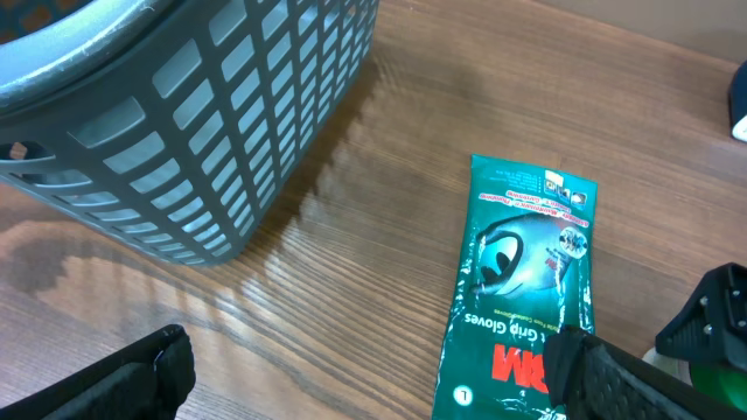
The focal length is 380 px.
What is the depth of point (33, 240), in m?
0.36
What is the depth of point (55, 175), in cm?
16.1
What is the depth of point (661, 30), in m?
0.55
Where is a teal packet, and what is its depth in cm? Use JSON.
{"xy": [522, 292], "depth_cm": 35.3}
